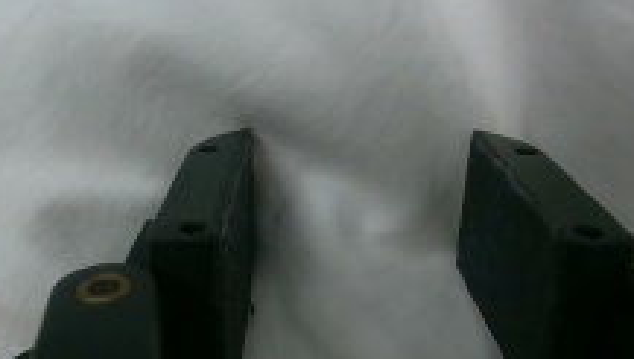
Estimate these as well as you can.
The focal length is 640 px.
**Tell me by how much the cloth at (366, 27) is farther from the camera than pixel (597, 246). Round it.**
about 4cm

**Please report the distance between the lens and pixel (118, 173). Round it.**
about 11cm

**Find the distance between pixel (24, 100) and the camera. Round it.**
about 11cm

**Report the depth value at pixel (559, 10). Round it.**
about 12cm

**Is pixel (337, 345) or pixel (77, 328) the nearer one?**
pixel (77, 328)

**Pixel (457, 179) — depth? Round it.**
about 11cm

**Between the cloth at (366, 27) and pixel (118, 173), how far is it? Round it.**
about 5cm

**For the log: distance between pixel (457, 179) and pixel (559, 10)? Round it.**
about 4cm

